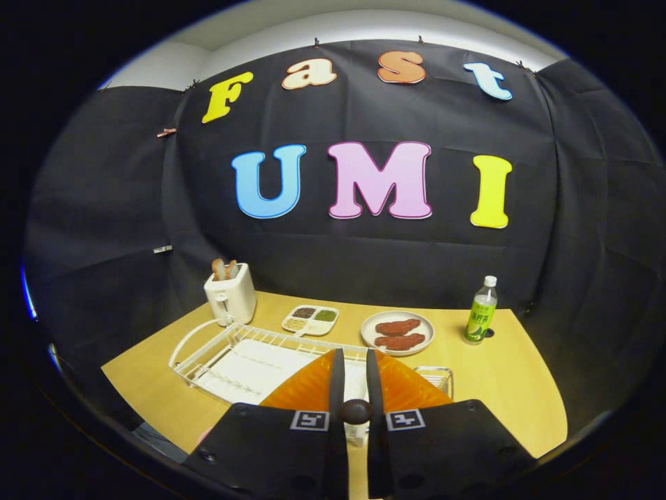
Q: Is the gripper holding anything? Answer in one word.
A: Unclear
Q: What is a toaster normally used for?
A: Toasting slices of bread
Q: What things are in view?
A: A toaster, a wire rack, a divided dish, a plate of reddish-brown food and a bottle are on a table, with colorful letters on a black cloth behind.
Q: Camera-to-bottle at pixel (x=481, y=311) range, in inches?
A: About 17.1 inches from the camera.
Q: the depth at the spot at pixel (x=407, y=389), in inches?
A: Its depth is about 3.3 inches.
